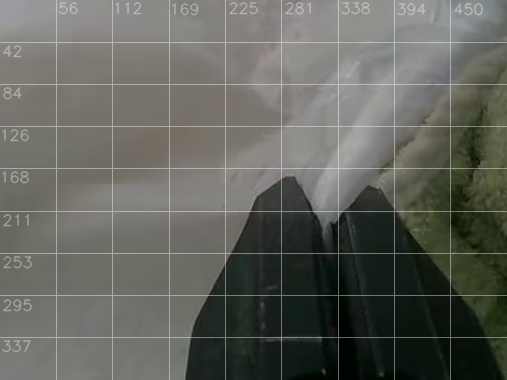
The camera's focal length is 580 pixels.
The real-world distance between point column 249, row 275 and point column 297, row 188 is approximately 19 mm.
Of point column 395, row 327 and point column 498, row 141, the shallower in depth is point column 395, row 327.
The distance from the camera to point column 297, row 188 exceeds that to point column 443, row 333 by 22 mm.
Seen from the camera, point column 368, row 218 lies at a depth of 77 mm.
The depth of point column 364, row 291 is 66 mm.
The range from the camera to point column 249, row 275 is 70 mm.
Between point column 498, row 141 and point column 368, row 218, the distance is 41 mm.
